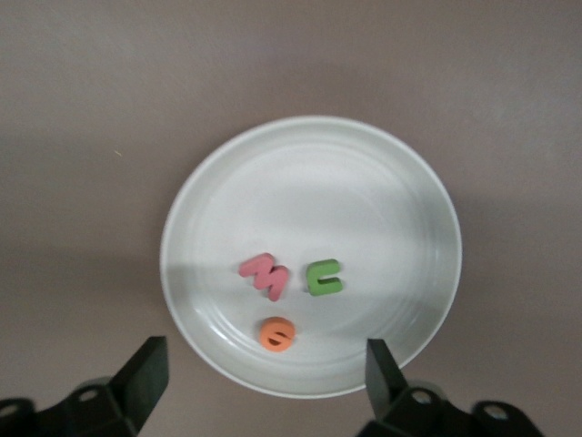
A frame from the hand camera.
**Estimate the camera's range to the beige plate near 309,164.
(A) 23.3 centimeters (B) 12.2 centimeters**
A

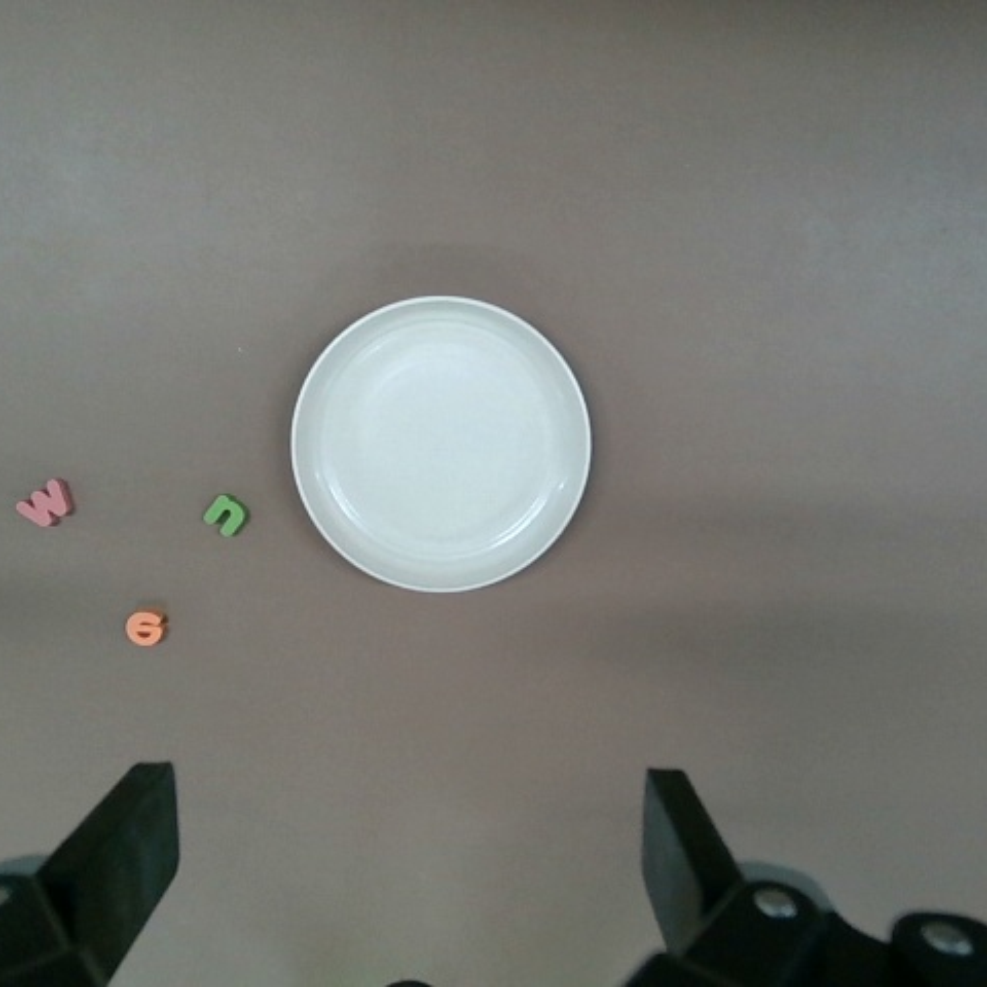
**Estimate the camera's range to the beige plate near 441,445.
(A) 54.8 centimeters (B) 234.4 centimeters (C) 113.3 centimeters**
A

